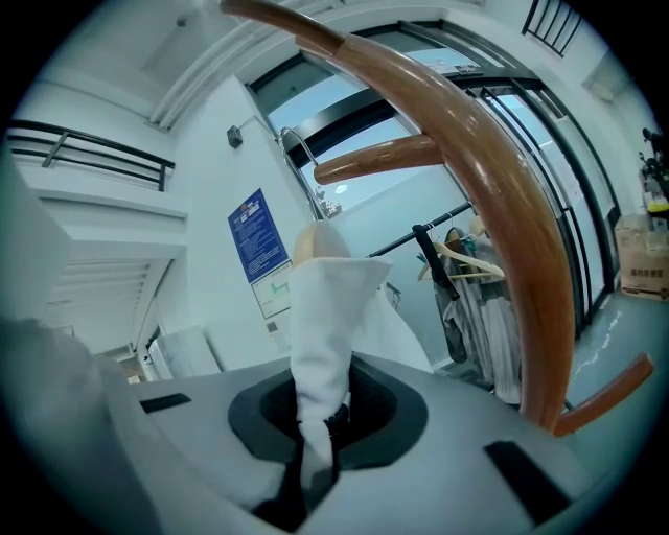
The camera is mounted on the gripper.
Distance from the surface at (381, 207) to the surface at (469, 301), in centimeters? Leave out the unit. 73.3
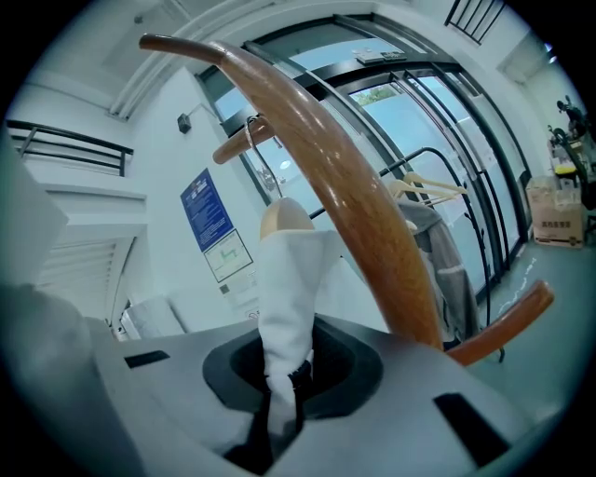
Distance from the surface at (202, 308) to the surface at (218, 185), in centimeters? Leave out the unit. 83.6
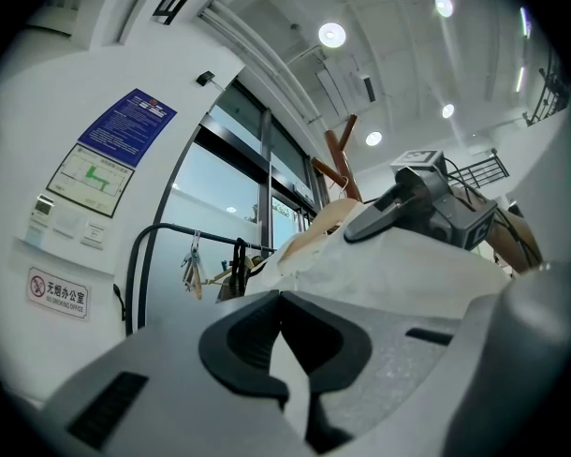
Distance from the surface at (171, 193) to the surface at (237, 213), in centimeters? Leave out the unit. 57.8
